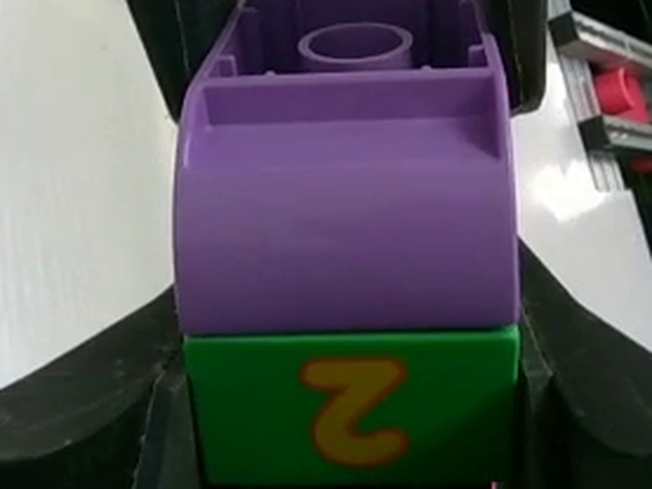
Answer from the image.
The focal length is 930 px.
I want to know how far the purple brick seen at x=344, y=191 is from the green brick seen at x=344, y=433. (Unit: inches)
1.0 inches
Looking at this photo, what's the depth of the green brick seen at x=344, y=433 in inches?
3.8 inches
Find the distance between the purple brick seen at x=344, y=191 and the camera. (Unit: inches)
3.5 inches
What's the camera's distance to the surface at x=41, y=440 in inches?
2.8 inches
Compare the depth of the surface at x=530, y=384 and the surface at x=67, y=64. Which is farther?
The surface at x=67, y=64
